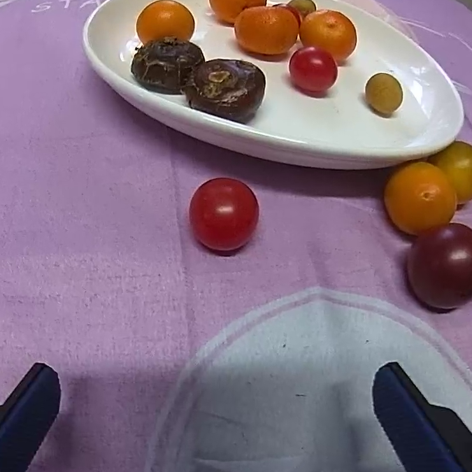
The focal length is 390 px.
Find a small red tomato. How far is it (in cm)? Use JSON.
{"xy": [222, 207], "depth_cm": 15.0}
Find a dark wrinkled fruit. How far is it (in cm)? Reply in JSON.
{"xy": [226, 89], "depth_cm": 18.3}
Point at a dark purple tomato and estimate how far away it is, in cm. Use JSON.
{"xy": [449, 262], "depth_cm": 13.9}
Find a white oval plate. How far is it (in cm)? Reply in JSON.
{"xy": [332, 129], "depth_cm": 21.0}
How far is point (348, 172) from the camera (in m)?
0.200
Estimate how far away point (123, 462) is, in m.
0.115
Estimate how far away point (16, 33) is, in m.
0.250
